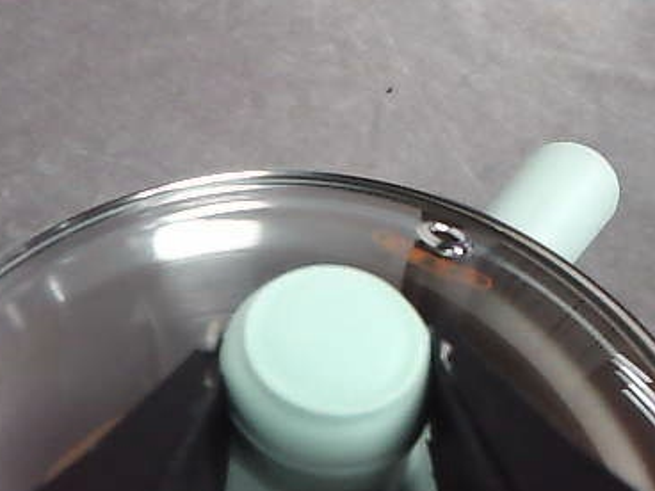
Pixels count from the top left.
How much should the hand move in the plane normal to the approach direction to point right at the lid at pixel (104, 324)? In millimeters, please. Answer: The sideways and vertical offset from the gripper's axis to the lid at pixel (104, 324) is 49 millimeters left and 22 millimeters down.
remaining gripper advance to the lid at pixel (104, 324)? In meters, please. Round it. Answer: Around 0.04 meters forward.
